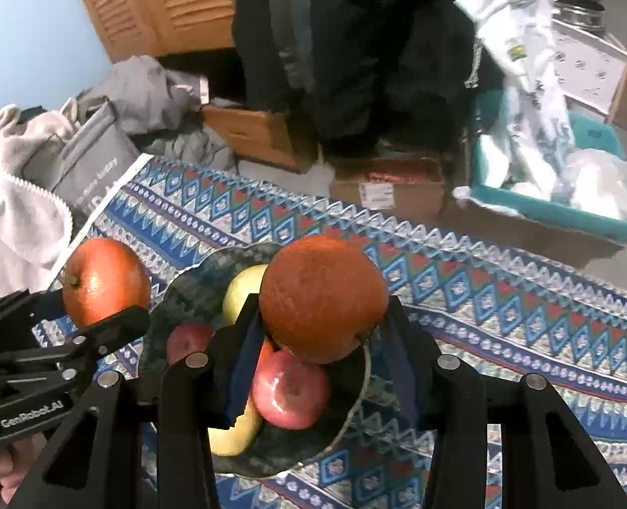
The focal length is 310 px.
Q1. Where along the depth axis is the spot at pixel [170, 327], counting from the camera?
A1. 0.330 metres

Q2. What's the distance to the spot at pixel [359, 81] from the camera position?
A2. 0.443 metres

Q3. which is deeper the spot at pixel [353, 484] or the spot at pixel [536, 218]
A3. the spot at pixel [536, 218]

